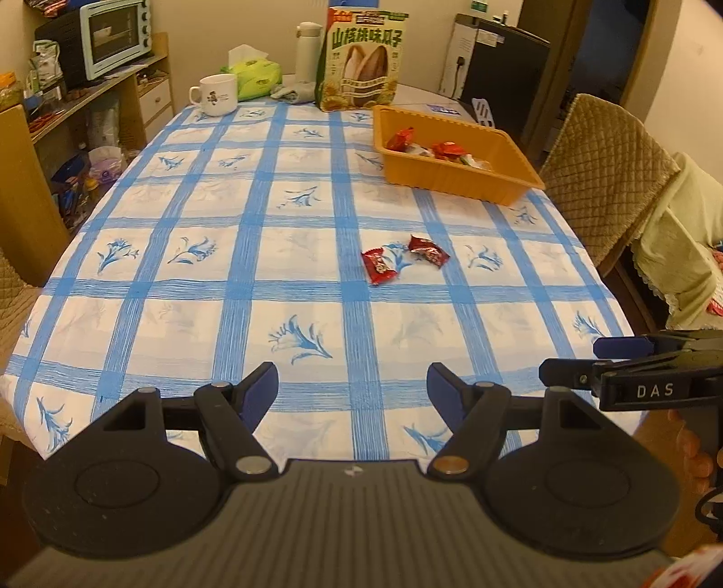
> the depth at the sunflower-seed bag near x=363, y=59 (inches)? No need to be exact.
Roughly 24 in.
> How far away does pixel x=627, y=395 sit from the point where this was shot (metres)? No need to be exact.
Roughly 0.13 m.
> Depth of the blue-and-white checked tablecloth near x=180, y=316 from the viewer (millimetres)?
Roughly 300 mm.
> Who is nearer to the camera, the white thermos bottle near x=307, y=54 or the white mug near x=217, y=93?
The white mug.
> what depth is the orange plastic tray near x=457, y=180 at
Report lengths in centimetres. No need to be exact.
Roughly 47 cm.
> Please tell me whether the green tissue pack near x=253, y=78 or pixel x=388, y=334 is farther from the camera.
The green tissue pack near x=253, y=78.
